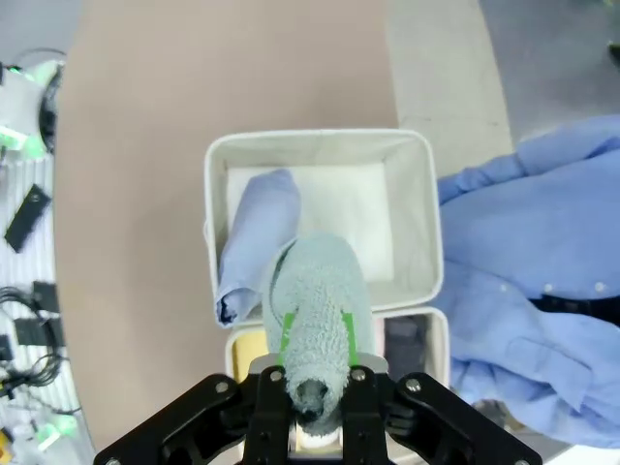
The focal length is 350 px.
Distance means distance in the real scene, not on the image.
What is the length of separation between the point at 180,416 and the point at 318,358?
0.045 meters

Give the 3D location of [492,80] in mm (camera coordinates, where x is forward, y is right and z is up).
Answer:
(1599, 991, 870)

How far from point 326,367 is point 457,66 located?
1.896m

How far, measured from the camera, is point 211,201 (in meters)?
0.387

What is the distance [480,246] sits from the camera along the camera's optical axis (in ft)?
1.748

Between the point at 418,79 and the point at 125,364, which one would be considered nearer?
the point at 125,364

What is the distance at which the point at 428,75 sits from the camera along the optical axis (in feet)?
5.020

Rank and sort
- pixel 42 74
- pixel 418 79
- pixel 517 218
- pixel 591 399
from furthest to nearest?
1. pixel 418 79
2. pixel 42 74
3. pixel 517 218
4. pixel 591 399

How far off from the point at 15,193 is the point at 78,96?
12.30 inches

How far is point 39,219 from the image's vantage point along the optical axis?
1.952ft

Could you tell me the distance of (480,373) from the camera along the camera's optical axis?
0.572 m

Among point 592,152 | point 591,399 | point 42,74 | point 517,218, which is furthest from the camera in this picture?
point 42,74

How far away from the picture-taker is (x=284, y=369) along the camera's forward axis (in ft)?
0.348

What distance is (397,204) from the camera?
20.91 inches

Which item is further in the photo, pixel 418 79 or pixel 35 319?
pixel 418 79

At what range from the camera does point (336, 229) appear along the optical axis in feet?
1.781

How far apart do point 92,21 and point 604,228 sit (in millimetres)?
888

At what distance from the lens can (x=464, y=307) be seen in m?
0.549

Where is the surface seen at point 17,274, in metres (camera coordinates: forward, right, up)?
(0.584, -0.654, -0.077)

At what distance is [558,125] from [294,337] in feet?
7.717

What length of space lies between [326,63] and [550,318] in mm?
521

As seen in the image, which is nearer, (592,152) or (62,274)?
(592,152)

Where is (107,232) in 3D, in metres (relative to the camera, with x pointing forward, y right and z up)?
(0.493, -0.324, 0.013)
